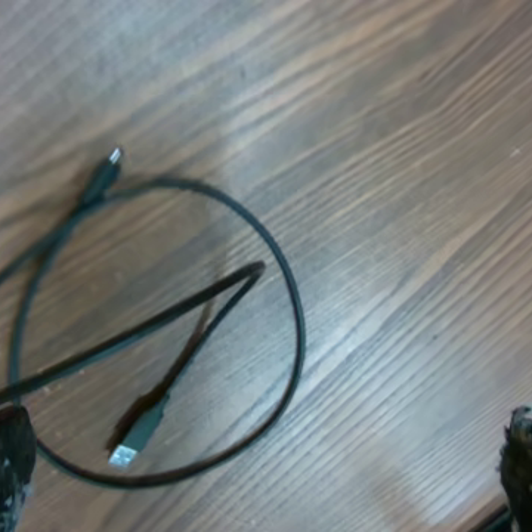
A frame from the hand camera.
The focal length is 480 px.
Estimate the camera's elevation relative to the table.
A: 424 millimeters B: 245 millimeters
B

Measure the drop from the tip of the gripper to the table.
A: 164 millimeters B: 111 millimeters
A

